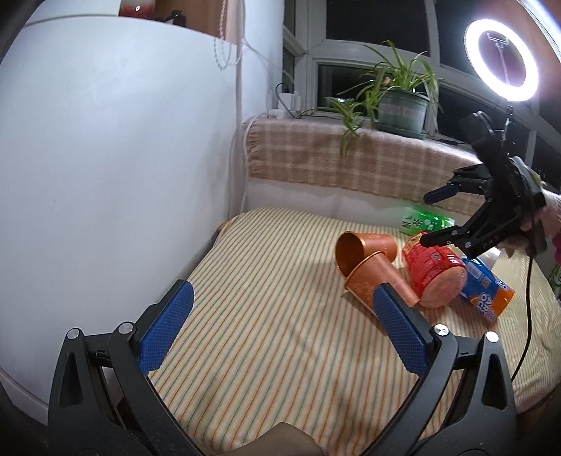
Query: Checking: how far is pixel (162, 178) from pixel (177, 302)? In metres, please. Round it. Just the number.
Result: 0.26
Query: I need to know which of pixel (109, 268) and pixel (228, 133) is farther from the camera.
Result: pixel (228, 133)
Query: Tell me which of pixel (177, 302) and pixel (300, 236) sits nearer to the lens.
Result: pixel (177, 302)
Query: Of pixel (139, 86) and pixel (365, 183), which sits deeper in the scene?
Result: pixel (365, 183)
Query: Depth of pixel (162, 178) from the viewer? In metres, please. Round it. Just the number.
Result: 0.29
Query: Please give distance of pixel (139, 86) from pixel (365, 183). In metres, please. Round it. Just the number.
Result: 0.45
